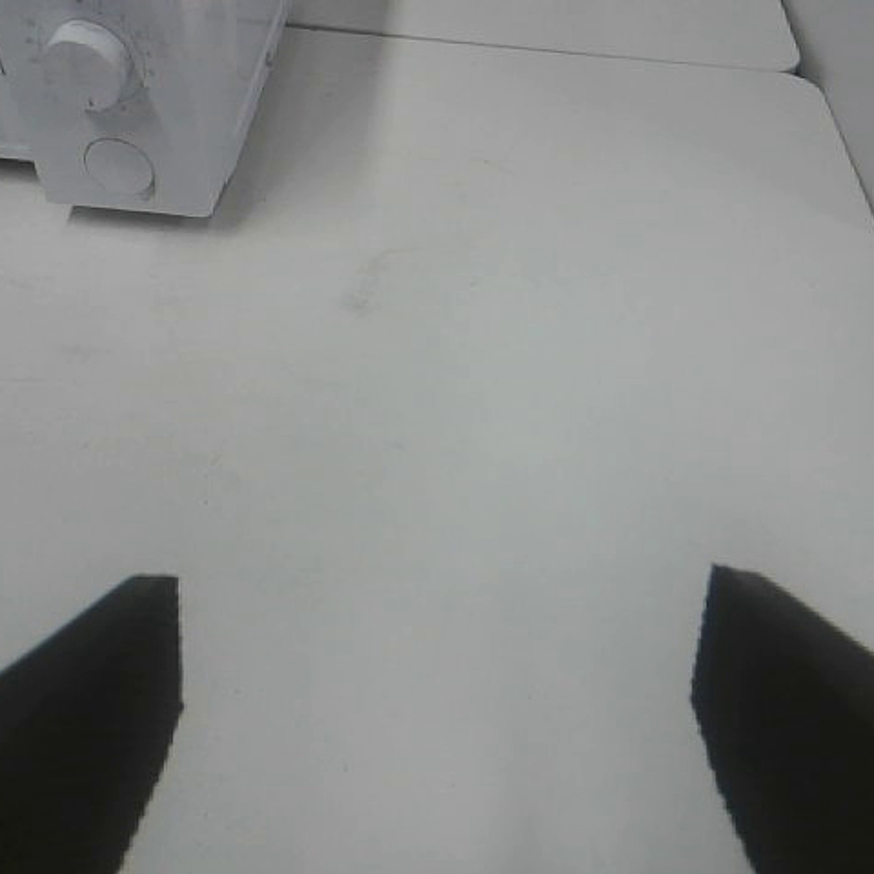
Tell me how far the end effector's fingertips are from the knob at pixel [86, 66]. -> 39.6cm.
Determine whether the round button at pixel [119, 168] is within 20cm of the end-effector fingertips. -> No.
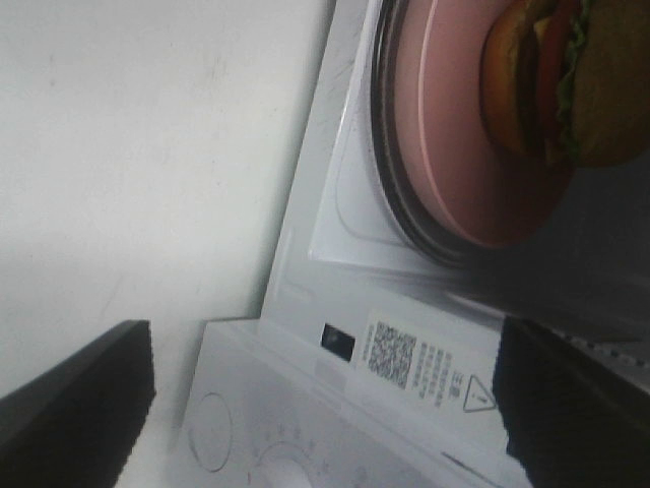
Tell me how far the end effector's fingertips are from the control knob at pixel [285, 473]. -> 12.3cm.
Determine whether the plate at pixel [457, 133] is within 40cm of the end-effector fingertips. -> Yes.
